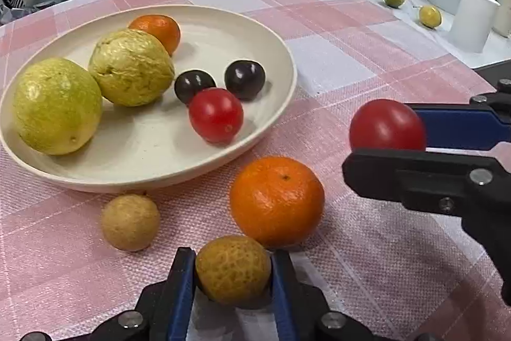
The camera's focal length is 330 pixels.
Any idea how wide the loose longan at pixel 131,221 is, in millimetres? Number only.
26

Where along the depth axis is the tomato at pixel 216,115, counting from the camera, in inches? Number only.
6

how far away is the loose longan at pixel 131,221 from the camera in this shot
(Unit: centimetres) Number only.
13

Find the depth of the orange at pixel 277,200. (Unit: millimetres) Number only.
123

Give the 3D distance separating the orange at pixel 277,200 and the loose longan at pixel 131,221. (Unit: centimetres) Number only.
6

